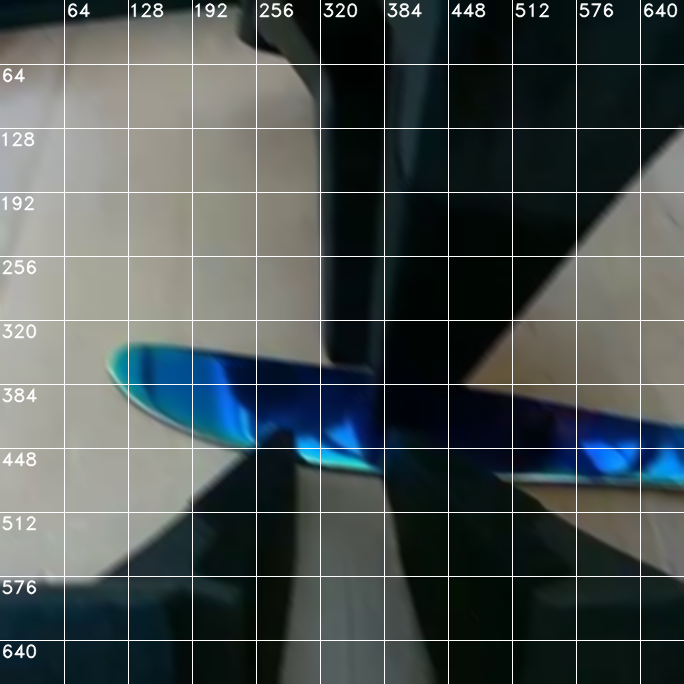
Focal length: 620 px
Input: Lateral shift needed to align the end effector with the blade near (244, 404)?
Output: Left by 19 millimetres.
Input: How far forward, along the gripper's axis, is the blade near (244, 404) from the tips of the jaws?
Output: 16 millimetres.
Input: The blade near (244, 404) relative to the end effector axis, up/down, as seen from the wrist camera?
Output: Up by 3 millimetres.
